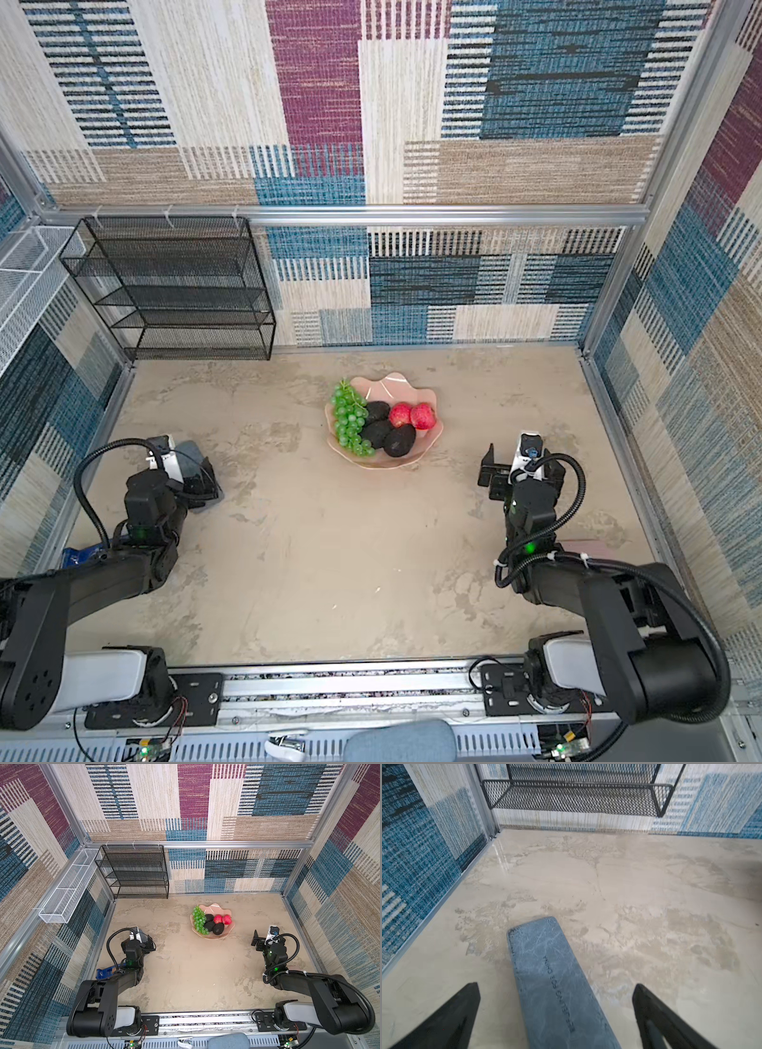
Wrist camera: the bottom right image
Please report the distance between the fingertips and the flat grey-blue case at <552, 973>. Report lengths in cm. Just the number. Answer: 6.7
